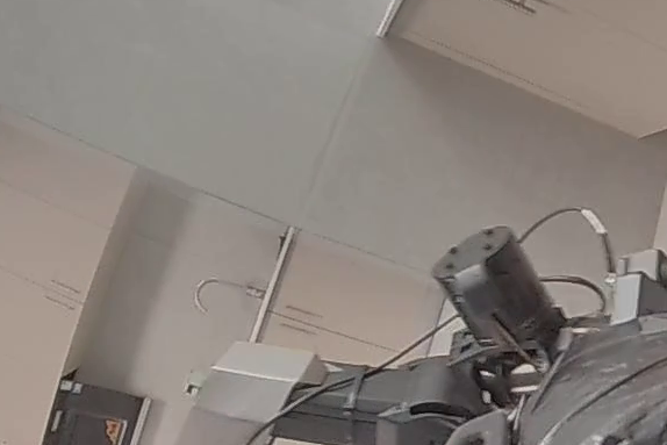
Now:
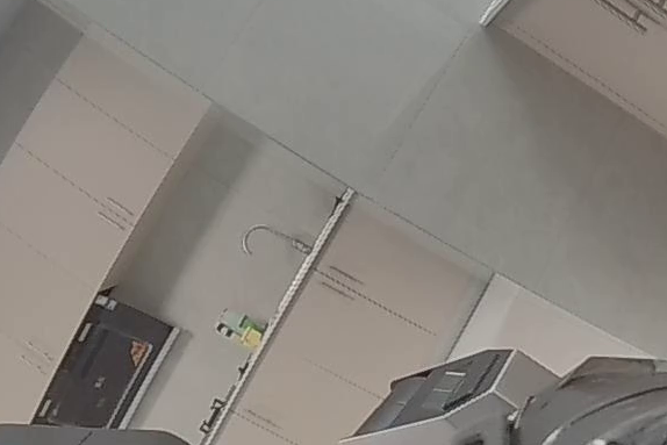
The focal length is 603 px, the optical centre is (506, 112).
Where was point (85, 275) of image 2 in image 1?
[46, 364]
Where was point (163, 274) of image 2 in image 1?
[122, 347]
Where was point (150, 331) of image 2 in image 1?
[121, 407]
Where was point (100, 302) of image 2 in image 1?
[65, 387]
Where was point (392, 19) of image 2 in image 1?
[291, 46]
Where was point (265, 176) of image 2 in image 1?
[206, 229]
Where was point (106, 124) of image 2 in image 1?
[37, 207]
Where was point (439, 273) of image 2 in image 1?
[396, 292]
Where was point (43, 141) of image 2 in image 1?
out of view
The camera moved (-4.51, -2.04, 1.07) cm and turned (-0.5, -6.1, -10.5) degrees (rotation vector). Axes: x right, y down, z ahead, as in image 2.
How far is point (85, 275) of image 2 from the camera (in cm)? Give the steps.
Match in image 1: (46, 364)
Lens distortion: too large to triangulate
Depth by eye ≈ 230.1 cm
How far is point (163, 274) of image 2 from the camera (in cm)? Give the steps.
Match in image 1: (122, 347)
Lens distortion: too large to triangulate
Depth by eye ≈ 265.9 cm
